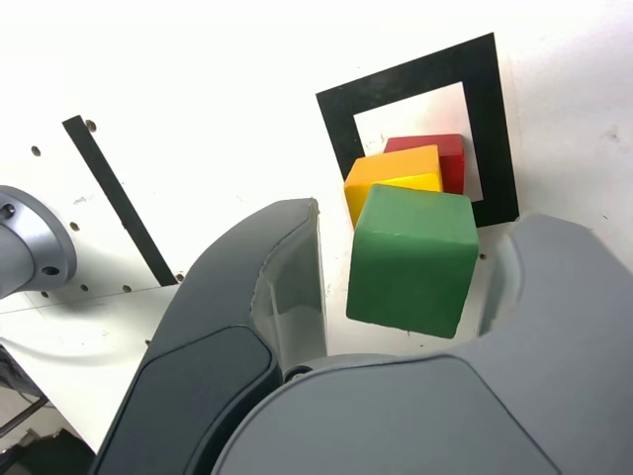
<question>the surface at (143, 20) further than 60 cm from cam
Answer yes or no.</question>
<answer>No.</answer>
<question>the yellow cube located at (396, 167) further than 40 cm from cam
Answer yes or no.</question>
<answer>No.</answer>
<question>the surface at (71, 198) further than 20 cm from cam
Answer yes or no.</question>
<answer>Yes.</answer>
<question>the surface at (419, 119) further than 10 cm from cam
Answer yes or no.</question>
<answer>Yes.</answer>
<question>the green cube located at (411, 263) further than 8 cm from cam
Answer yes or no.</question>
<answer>Yes.</answer>
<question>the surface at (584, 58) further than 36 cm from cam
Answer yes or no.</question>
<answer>No.</answer>
